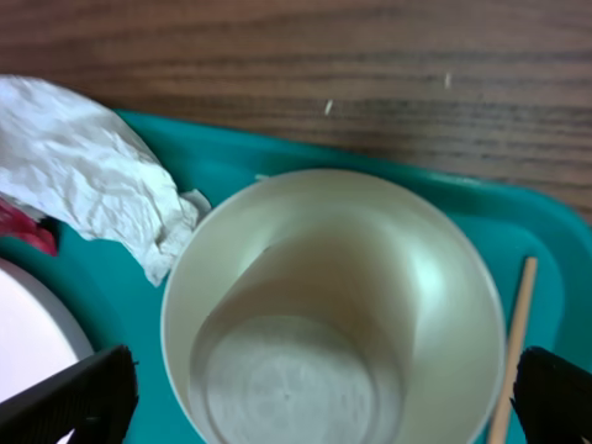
Prompt: Which one is closer up, the white cup at (x=328, y=307) or the spot at (x=168, y=195)?
Response: white cup at (x=328, y=307)

Prompt: i need the depth for the spot at (x=345, y=289)
Report lengths in inches. Just the number.
Response: 4.1

Prompt: Ranking the spot at (x=378, y=379) and the spot at (x=5, y=45) by distance from the camera, which comes out farther?
Response: spot at (x=5, y=45)

Prompt: What depth would a depth sensor at the camera report for the spot at (x=530, y=392) (inches)? Just the number.
Response: 3.3

Prompt: What's the range from the camera to the spot at (x=429, y=387) (inches)? Just the number.
Response: 5.0

Prompt: Find the depth of the spot at (x=397, y=306). Report lengths in inches. Just the number.
Response: 4.5

Prompt: Between the spot at (x=530, y=392) and the white cup at (x=328, y=307), how far is it (inches)? Just the number.
Response: 1.9

